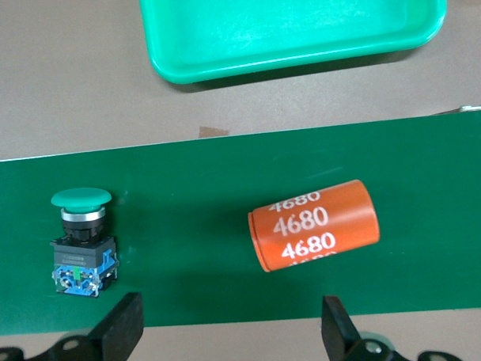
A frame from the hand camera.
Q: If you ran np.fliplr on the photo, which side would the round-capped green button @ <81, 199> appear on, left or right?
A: Right.
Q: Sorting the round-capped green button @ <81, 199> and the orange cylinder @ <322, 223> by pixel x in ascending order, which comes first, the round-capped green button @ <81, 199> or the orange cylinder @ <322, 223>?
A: The round-capped green button.
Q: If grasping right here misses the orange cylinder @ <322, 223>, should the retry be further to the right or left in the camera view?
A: Right.
